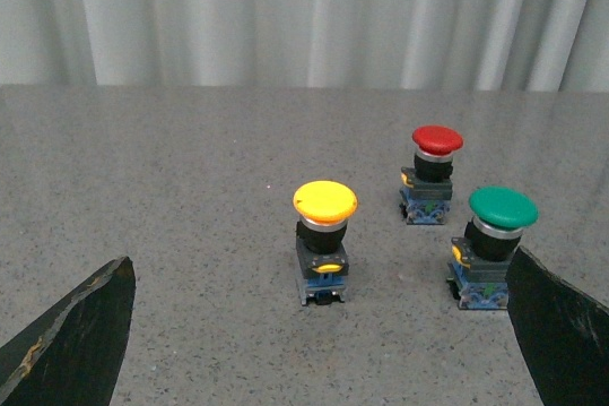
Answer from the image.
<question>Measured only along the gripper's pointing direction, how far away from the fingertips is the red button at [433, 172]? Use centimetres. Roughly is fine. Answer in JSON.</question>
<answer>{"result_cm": 23}</answer>
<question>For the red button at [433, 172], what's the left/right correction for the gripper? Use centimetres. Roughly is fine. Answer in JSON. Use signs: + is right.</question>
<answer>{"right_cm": 12}</answer>
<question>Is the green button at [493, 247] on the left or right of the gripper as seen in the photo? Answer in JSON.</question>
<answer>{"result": "right"}</answer>
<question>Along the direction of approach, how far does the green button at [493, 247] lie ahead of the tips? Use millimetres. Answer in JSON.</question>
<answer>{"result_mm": 138}</answer>
